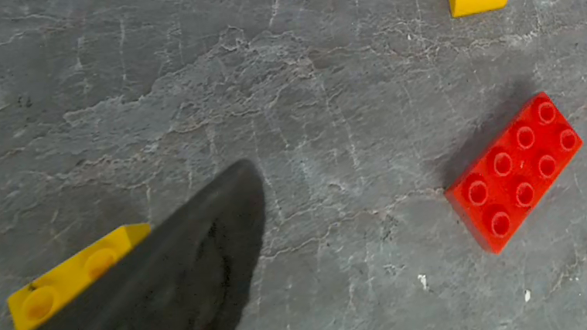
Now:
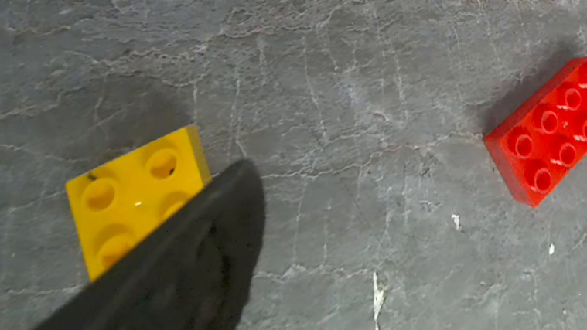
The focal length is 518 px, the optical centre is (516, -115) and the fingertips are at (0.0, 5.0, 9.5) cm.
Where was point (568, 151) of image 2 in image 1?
[525, 191]
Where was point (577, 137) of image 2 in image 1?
[535, 176]
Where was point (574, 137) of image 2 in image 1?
[531, 176]
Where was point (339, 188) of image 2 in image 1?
[298, 265]
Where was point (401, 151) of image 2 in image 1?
[359, 218]
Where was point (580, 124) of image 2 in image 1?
[536, 162]
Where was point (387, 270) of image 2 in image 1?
out of view
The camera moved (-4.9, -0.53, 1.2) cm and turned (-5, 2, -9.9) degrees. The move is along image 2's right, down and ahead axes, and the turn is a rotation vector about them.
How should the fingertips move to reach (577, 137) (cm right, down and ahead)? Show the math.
Match in image 1: (535, 176)
Lens distortion: small
With the camera's turn undone = (535, 176) rotated by (5, -2, 9.9) degrees = (472, 117)
Parallax in x = 472 - 577 = -105 px
Pixels from centre = 472 - 516 = -44 px
Depth = (focal length · move right - pixels from centre · move ahead) / parallax = (518 · (-4.9) - (-44) · 1.2) / (-105) = (-2538.2 - (-52.8)) / (-105) = -2485.4 / (-105) = 23.7 cm
Right of the camera ≈ 2.8 cm
Down from the camera ≈ 10.8 cm
From the fingertips = (right, down, depth) - fingertips = (2.8, 10.8, 23.7) - (0.0, 5.0, 9.5) = (2.8, 5.8, 14.2) cm
Between the fingers? no
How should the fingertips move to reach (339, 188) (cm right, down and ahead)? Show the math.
Match in image 1: (298, 265)
Lens distortion: small
With the camera's turn undone = (298, 265) rotated by (5, -2, 9.9) degrees = (233, 163)
Parallax in x = 233 - 339 = -106 px
Pixels from centre = 233 - 516 = -283 px
Depth = (focal length · move right - pixels from centre · move ahead) / parallax = (518 · (-4.9) - (-283) · 1.2) / (-106) = (-2538.2 - (-339.6)) / (-106) = -2198.6 / (-106) = 20.7 cm
Right of the camera ≈ -7.1 cm
Down from the camera ≈ 11.3 cm
From the fingertips = (right, down, depth) - fingertips = (-7.1, 11.3, 20.7) - (0.0, 5.0, 9.5) = (-7.1, 6.3, 11.2) cm
Between the fingers? no
